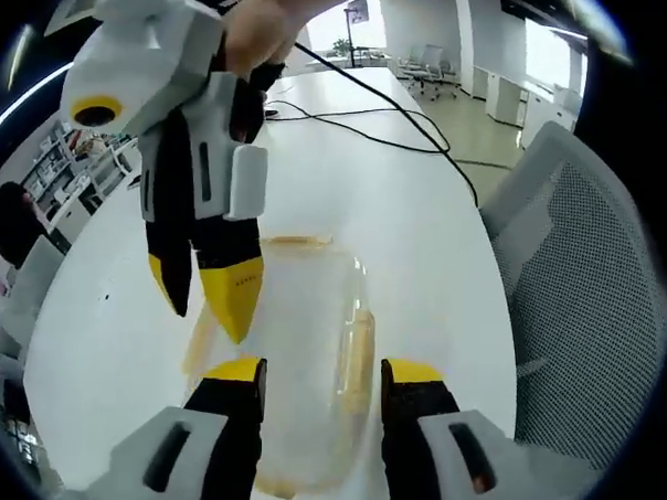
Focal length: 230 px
Estimate depth: the point at (383, 210). In centimeters, please.
Answer: 29.3 centimetres
Can you estimate how far the point at (523, 256) is from the point at (126, 213) (centimeters)?
Answer: 83.5 centimetres
The point at (240, 146) vs the point at (523, 256): is the first one farther from the camera?
Answer: no
